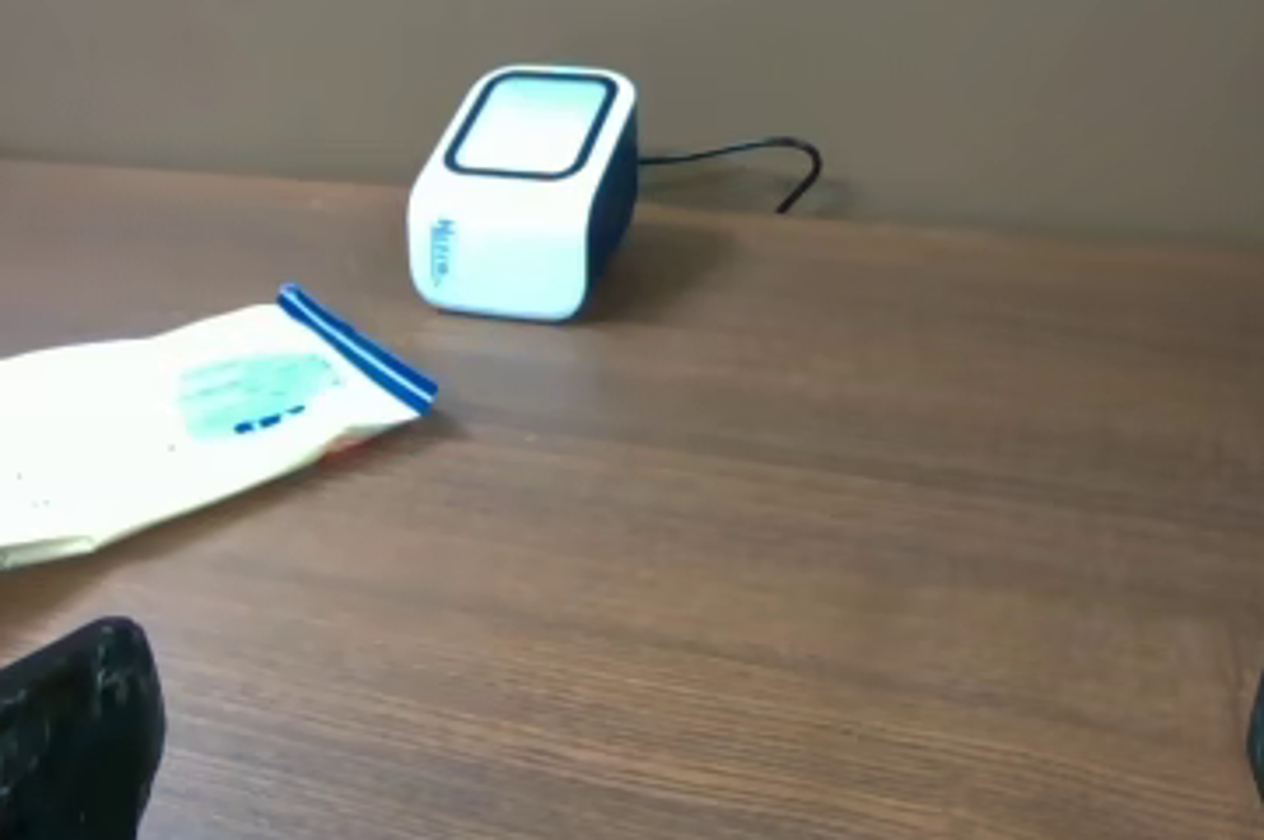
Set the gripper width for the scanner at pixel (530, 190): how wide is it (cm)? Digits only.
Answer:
10.3
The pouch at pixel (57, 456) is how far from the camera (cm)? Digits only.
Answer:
39.2
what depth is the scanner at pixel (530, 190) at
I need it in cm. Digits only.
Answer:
51.7
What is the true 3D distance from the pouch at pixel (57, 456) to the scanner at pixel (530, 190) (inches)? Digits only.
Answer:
8.5
